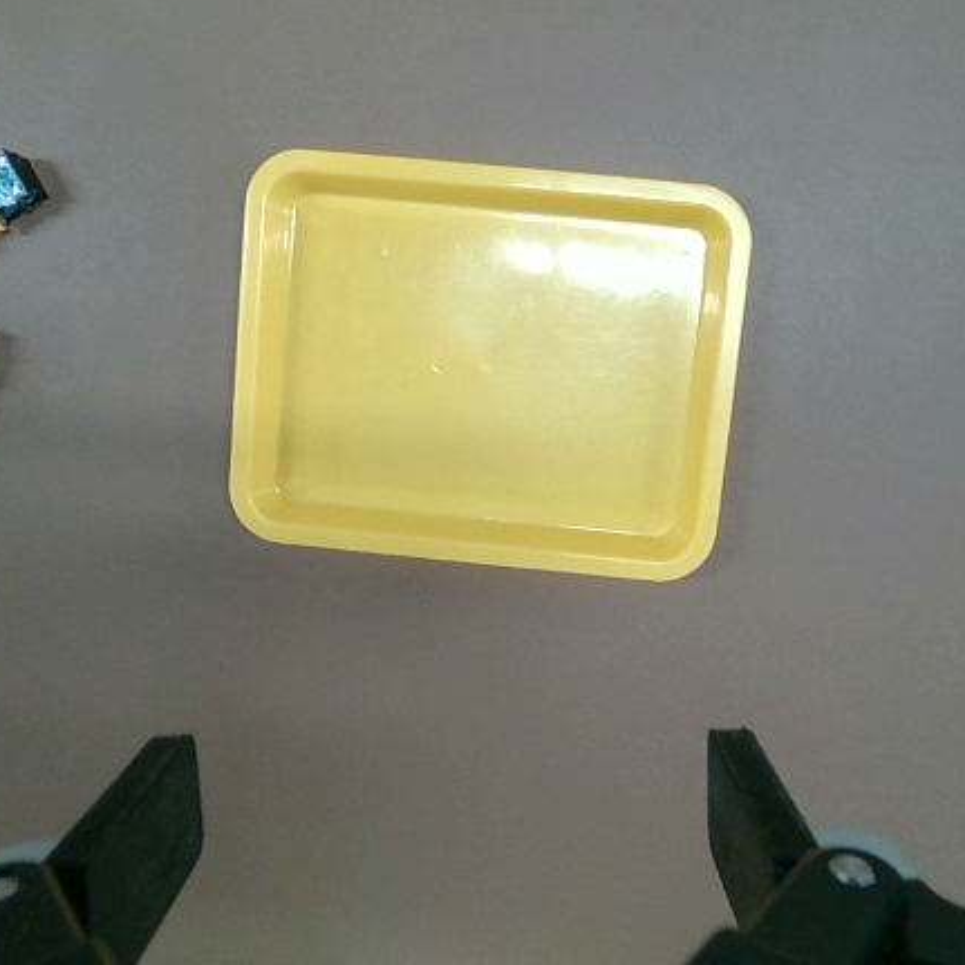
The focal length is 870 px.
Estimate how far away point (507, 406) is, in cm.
60.5
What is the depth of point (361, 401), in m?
0.609
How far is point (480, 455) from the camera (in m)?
0.610
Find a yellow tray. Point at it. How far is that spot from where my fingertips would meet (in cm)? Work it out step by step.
Where the fingertips would meet: at (454, 746), depth ≈ 16.4 cm
Yellow tray: at (486, 381), depth ≈ 60.4 cm
Forward = object depth - fingertip depth = 60.4 - 16.4 = 44.0 cm
Right of the fingertips ≈ -0.6 cm
Down from the fingertips ≈ -9.4 cm
Straight-line distance = sqrt(forward^2 + right^2 + down^2) = sqrt(44.0^2 + (-0.6)^2 + (-9.4)^2) = 45.0 cm
